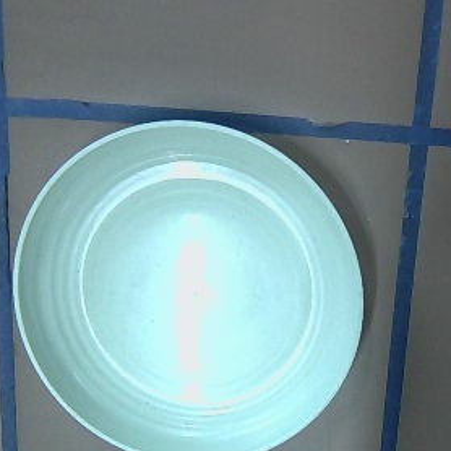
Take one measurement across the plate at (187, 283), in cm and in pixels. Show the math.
Real size ≈ 19.5 cm
Edges: (13, 292), (362, 292)
Apparent size = 362 - 13 = 349 px
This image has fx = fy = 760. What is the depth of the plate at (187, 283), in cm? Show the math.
Depth = focal length * real size / apparent size = 760 * 19.5 / 349 = 42.5 cm
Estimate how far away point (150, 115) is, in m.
0.420
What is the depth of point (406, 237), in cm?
43.2
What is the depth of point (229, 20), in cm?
40.6
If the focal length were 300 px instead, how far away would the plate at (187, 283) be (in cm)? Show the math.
Depth = focal length * real size / apparent size = 300 * 19.5 / 349 = 16.8 cm
